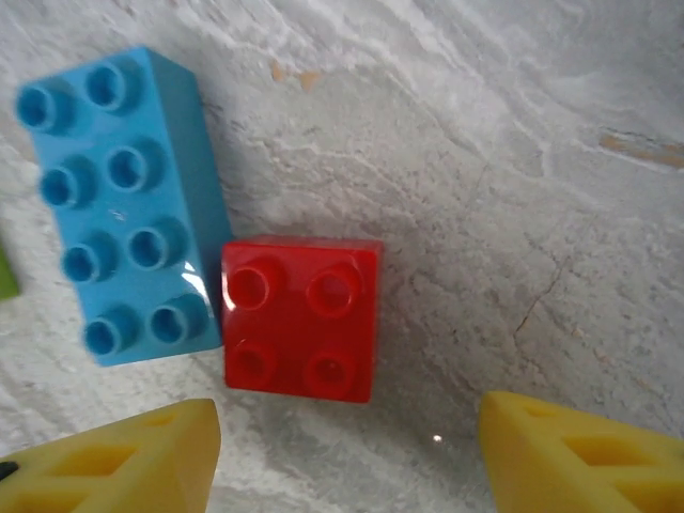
<question>what is distance of the surface at (x=222, y=326) to the camera
In m, please.</question>
<answer>0.091 m.</answer>
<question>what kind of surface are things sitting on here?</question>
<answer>a grey, marble-look surface</answer>
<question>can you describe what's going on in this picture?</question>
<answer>a blue brick with eight studs and a red one with four studs are sitting next to each other on a grey marbled surface. two yellow gripper fingers reach in from the bottom corners, and a bit of something green shows at the left edge.</answer>
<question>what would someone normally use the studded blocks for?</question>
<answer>they're toy bricks that you click together to build things.</answer>
<question>Say the depth of the surface at (x=438, y=223). In m, please.</question>
<answer>Estimated at 0.096 m.</answer>
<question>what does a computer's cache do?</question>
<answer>it keeps recently or often used data close at hand so it can be fetched faster.</answer>
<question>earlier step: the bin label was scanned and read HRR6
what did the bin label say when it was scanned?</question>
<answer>it read HRR6</answer>
<question>Report the depth value at the small red brick at (x=302, y=317). In m, please.</question>
<answer>Roughly 0.085 m from the viewpoint.</answer>
